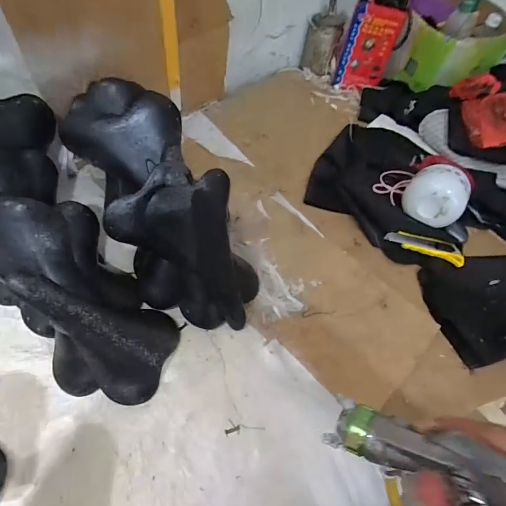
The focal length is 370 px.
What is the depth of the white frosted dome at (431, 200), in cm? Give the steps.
Edges: (401, 196), (470, 196)
Real size: about 13.0 cm
Size in pixels = 470 - 401 = 69 px
Distance from the camera = focal length * real size / size in pixels = 370 * 13.0 / 69 = 69.7 cm
